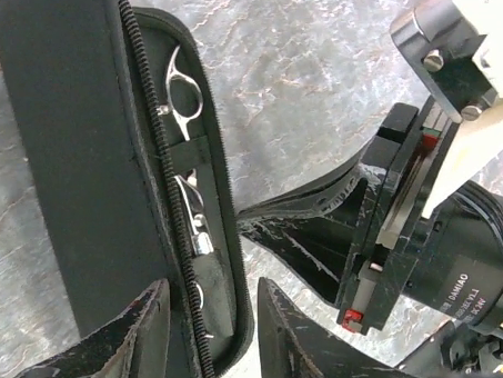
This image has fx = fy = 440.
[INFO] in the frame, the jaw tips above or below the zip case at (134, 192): below
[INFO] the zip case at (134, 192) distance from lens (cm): 15.2
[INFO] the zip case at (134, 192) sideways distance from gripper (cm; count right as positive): -2.8
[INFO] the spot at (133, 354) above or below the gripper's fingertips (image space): below
